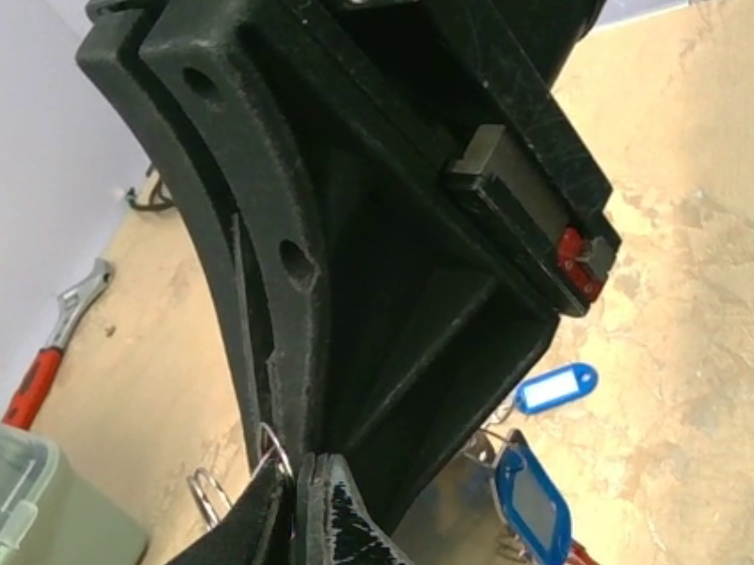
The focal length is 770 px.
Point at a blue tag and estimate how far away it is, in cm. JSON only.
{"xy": [569, 382], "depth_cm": 43.5}
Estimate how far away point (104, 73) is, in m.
0.133
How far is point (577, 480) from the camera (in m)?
0.399
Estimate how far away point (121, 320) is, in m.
0.756
